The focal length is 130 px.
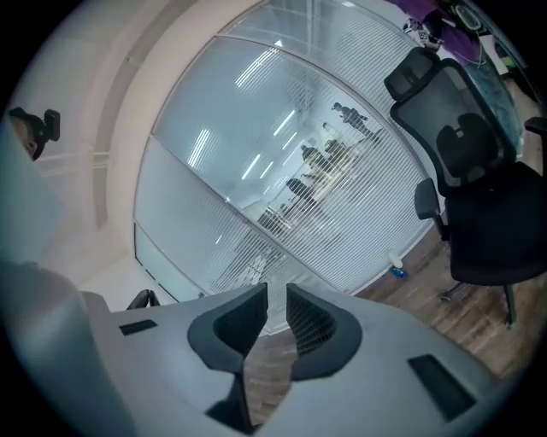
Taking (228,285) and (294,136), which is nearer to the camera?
(294,136)

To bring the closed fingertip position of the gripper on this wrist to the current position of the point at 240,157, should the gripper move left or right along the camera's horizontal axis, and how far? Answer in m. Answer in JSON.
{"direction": "left", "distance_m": 0.198}

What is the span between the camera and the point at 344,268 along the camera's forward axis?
0.782 metres

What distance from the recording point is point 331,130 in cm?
58.5

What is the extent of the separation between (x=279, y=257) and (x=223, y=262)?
461 millimetres

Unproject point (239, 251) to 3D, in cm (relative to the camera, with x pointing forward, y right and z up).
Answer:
(90.0, -25.2, -23.1)

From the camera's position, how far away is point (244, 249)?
88.8cm

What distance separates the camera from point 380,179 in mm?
597

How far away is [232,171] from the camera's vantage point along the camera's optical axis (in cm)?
75.7

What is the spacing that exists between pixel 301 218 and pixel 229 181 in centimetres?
50.9

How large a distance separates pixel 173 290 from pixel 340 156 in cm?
227.7

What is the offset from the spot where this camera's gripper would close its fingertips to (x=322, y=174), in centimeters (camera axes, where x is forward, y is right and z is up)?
(56.0, 27.4, 30.4)

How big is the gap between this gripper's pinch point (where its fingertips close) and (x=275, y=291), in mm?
988

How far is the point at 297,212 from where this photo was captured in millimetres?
752

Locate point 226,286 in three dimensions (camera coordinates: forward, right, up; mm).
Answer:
(1038, -425, -599)

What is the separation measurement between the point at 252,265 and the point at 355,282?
2.510ft

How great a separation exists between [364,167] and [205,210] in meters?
1.056

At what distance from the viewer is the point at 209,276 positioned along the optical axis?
1.050 metres

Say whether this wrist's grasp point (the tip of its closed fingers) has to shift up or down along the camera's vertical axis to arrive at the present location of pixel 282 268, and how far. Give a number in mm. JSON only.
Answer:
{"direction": "down", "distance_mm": 291}

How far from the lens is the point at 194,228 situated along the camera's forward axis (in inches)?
36.51

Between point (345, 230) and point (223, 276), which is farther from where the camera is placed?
point (223, 276)

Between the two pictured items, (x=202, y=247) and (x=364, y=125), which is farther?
(x=202, y=247)

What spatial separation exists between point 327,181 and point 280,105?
1.685 ft

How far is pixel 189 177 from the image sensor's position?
2.678 feet

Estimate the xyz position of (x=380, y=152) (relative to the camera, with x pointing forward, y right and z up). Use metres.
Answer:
(0.555, 0.601, 0.382)
